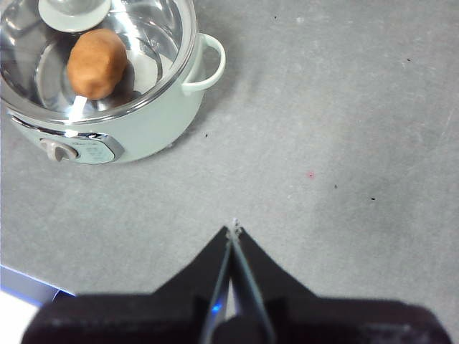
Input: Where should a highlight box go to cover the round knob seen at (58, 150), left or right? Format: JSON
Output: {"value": "left"}
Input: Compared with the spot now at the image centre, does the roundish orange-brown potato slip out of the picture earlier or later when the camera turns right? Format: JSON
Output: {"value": "earlier"}
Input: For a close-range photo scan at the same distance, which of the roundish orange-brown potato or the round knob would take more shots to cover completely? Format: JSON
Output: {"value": "the roundish orange-brown potato"}
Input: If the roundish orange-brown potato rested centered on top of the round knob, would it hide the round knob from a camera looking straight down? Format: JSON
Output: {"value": "yes"}
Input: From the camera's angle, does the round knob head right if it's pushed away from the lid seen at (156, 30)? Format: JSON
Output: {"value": "no"}
